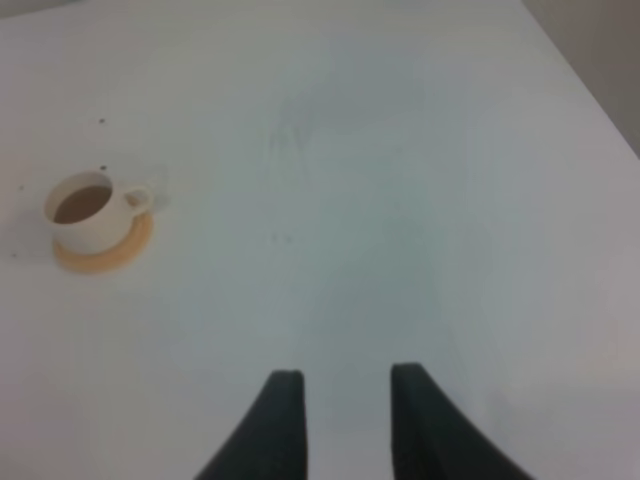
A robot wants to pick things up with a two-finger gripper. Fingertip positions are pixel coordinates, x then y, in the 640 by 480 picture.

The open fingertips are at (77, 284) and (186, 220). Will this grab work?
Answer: No

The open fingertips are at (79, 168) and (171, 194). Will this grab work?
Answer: No

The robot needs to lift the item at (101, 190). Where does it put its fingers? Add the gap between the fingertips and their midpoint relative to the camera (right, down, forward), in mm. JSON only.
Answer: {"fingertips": [[49, 246], [154, 187]], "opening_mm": 90, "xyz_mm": [-170, -19, 478]}

